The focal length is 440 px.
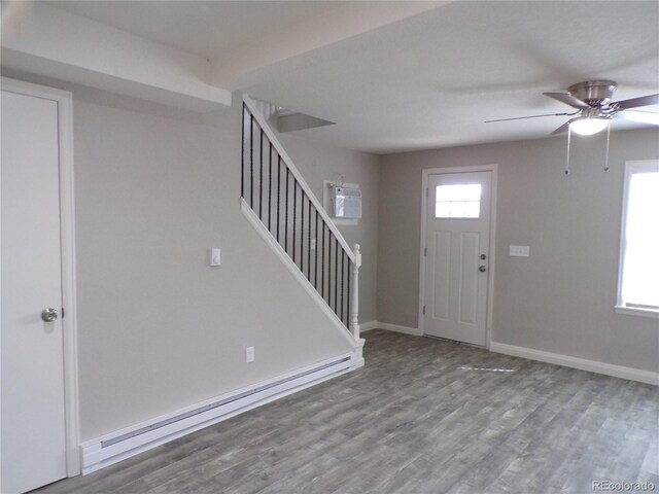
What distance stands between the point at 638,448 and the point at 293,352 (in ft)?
8.24

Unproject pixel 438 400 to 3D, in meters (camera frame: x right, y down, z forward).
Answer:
(0.88, 1.25, 3.55)

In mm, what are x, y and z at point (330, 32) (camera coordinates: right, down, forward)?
(2, -987, 2016)

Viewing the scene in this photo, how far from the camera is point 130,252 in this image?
2633 millimetres

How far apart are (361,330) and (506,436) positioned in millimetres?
2814

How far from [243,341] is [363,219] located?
281 centimetres

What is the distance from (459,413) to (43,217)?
3.04 metres

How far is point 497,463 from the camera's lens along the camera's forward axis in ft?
8.65

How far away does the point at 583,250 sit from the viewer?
4309 millimetres

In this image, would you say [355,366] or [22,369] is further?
[355,366]

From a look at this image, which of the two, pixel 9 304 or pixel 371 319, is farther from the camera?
pixel 371 319

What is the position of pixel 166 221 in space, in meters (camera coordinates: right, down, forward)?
(-1.04, -0.16, 2.79)

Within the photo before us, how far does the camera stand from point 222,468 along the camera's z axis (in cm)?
253

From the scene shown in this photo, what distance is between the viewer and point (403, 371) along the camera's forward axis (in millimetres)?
4250

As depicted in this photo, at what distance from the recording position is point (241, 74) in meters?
2.48

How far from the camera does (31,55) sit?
78.0 inches

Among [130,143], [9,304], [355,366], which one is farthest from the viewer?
[355,366]

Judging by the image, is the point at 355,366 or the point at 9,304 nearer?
the point at 9,304

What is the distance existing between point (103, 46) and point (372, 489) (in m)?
2.69

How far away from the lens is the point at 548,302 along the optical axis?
454 centimetres

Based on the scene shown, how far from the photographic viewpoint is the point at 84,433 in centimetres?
248

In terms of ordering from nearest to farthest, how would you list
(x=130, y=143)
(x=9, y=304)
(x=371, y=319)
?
(x=9, y=304) < (x=130, y=143) < (x=371, y=319)

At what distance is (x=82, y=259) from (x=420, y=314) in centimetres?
407
